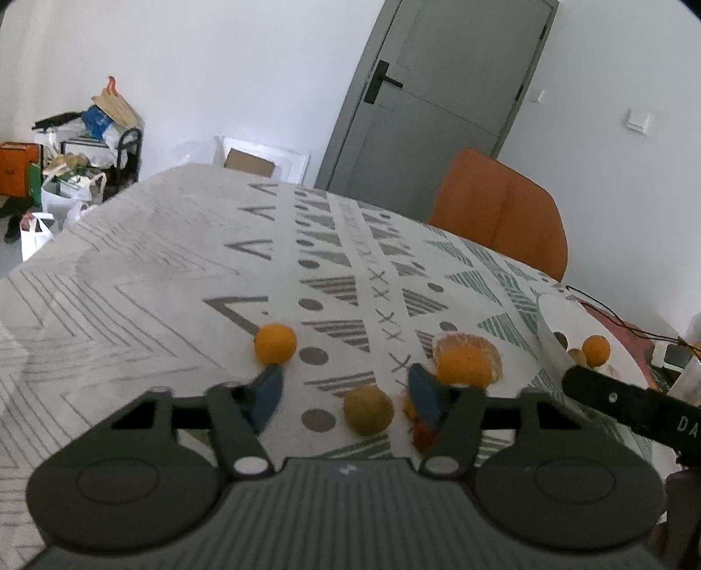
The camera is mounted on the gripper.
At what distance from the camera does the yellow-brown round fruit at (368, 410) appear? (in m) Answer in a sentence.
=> The camera's distance to the yellow-brown round fruit at (368, 410) comes out to 0.160 metres.
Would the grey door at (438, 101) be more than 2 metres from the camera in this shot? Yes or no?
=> no
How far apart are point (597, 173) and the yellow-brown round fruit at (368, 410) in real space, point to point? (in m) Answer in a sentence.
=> Measured point to point, point (597, 173) and the yellow-brown round fruit at (368, 410) are 1.326 metres apart.
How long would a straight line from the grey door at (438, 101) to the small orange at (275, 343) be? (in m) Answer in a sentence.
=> A straight line from the grey door at (438, 101) to the small orange at (275, 343) would be 1.680 metres long.
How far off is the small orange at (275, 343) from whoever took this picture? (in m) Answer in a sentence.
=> From the lens, the small orange at (275, 343) is about 0.177 metres away.
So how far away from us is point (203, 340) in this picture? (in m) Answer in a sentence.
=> From where the picture was taken, point (203, 340) is about 0.176 metres away.
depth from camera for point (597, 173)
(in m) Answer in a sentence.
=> The scene depth at point (597, 173) is 0.920 metres.
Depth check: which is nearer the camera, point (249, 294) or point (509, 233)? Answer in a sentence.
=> Of the two, point (249, 294) and point (509, 233), the one nearest the camera is point (249, 294).
